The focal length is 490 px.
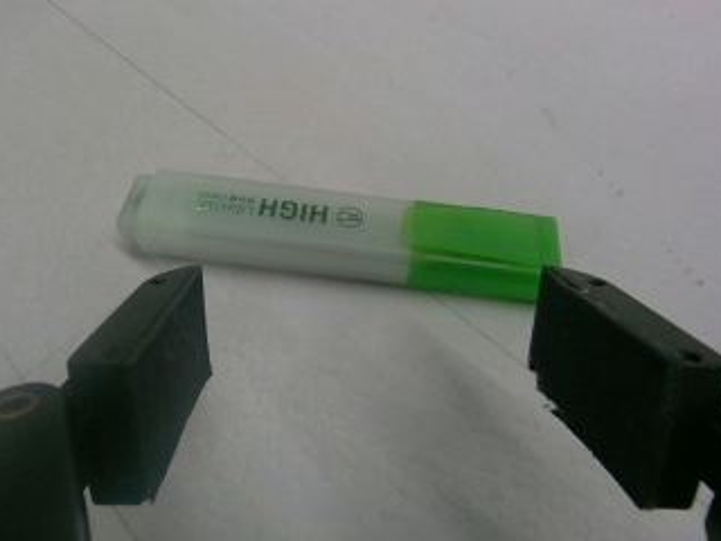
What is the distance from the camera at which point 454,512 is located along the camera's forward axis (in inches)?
4.42

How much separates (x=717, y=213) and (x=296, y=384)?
5.67 inches

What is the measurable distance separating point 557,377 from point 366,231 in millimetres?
61

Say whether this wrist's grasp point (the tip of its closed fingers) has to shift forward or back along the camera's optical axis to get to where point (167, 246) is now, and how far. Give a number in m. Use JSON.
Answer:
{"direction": "forward", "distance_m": 0.021}

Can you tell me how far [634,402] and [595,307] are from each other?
0.050 ft

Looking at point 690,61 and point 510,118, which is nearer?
point 510,118

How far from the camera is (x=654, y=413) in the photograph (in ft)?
0.23

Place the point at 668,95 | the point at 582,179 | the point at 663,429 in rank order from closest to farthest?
the point at 663,429 → the point at 582,179 → the point at 668,95

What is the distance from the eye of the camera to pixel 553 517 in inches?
4.48

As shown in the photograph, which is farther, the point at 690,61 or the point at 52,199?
the point at 690,61

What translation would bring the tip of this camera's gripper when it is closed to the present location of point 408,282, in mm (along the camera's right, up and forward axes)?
(12, 3, 24)

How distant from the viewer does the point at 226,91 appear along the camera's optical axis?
0.18 metres

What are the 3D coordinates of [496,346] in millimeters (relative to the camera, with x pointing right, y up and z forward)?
(36, -20, 134)

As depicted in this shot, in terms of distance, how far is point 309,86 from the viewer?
182 mm

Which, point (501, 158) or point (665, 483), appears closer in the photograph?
point (665, 483)

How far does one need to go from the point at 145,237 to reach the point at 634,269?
14.2 cm

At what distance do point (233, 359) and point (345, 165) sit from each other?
7.4 cm

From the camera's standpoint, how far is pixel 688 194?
167 mm

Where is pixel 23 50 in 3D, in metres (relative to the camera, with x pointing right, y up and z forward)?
(-0.134, 0.088, 0.185)

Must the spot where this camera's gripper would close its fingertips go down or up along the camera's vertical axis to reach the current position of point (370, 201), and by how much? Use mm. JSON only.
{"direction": "up", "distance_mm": 25}

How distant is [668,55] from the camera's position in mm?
205

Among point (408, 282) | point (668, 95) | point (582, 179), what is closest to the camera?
point (408, 282)

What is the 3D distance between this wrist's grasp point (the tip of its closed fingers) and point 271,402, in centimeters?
3.6

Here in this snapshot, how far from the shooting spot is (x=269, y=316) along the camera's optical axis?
0.437 ft

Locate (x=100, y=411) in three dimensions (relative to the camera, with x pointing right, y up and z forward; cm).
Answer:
(-3.5, -1.9, 6.3)

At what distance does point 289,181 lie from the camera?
0.16 meters

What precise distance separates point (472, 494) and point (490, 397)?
0.94 inches
